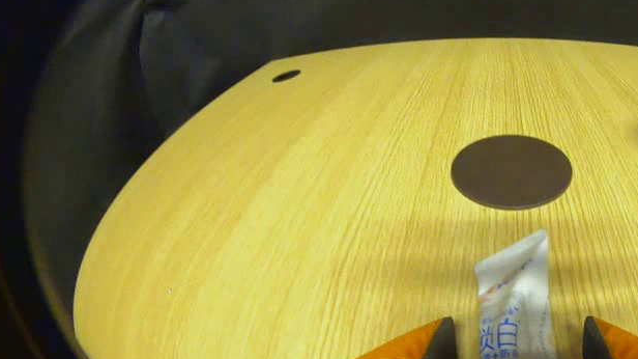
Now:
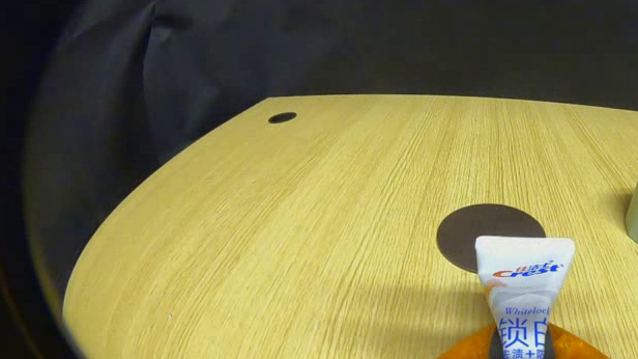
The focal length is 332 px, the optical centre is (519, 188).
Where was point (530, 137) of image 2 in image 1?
[547, 73]
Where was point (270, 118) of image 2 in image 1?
[274, 78]
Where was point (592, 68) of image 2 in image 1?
[608, 6]
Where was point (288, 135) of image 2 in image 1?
[292, 91]
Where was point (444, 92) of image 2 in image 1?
[453, 37]
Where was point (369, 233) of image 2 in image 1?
[377, 175]
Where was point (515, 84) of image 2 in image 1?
[527, 24]
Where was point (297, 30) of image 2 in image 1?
out of view
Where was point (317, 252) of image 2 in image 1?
[321, 199]
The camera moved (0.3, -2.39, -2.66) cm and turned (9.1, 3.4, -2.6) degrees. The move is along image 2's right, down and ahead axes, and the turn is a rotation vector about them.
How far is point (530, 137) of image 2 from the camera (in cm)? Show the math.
Match in image 1: (547, 73)
Lens distortion: too large to triangulate
Depth ≈ 50.3 cm
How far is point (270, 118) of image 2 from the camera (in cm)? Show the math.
Match in image 1: (274, 78)
Lens distortion: too large to triangulate
Depth ≈ 49.4 cm
